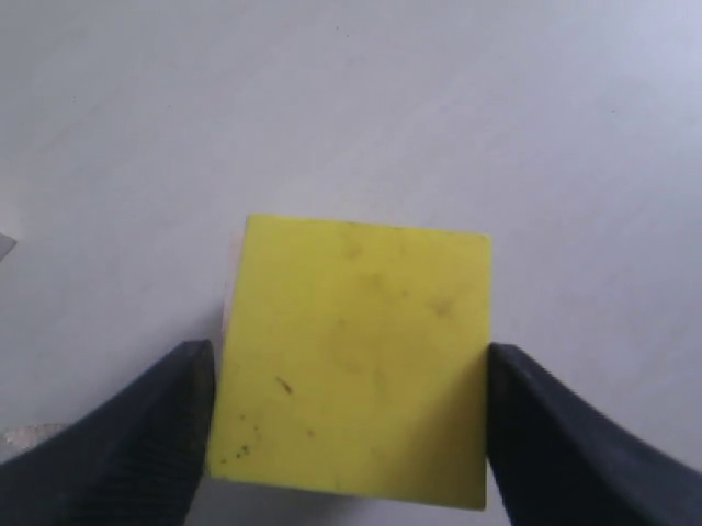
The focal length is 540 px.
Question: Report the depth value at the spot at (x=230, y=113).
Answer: About 29 centimeters.

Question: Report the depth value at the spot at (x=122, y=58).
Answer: About 30 centimeters.

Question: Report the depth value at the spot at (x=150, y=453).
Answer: About 8 centimeters.

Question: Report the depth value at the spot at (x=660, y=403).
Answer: About 26 centimeters.

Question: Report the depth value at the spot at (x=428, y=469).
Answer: About 11 centimeters.

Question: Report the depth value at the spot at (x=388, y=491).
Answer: About 11 centimeters.

